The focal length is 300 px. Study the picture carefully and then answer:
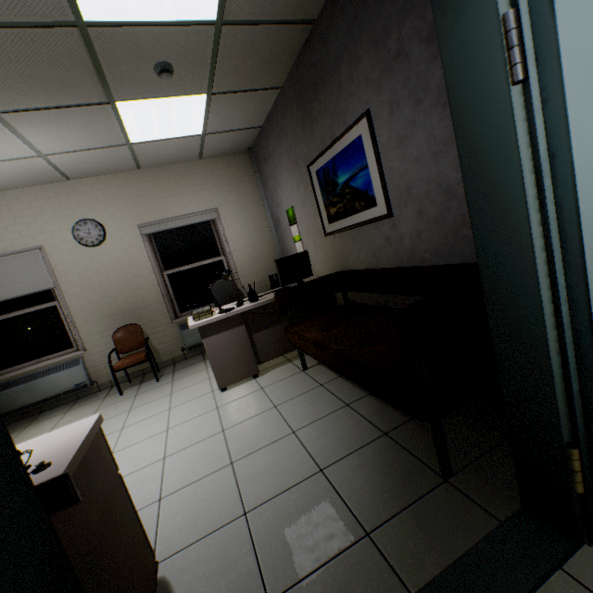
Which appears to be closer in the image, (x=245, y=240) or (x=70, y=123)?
(x=70, y=123)

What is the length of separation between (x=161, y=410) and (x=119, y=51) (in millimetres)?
3471

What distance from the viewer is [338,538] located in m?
1.40

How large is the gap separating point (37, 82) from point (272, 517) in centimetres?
378

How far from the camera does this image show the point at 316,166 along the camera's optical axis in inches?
137

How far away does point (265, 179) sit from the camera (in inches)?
203

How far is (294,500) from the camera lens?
1687 millimetres

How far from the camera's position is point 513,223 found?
0.97 meters

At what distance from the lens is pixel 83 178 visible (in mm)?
4652

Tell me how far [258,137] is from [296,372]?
3798mm

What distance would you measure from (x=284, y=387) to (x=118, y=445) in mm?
1710

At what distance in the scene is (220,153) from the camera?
5.19m

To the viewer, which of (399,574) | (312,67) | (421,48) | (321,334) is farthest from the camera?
(312,67)

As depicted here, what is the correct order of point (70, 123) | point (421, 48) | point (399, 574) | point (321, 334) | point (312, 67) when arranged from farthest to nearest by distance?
point (70, 123)
point (312, 67)
point (321, 334)
point (421, 48)
point (399, 574)

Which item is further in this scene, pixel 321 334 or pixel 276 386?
pixel 276 386

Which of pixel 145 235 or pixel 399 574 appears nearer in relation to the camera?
pixel 399 574

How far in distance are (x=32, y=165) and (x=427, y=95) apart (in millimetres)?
4671

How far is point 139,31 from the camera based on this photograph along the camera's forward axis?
230cm

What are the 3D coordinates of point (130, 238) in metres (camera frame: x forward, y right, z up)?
(4.92, -2.76, 0.96)

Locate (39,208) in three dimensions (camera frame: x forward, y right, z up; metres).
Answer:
(4.47, -3.88, 1.33)

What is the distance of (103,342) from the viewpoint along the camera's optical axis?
15.9ft

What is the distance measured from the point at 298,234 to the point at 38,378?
4509 mm

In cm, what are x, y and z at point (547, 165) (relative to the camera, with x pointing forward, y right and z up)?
(88, 75, 39)
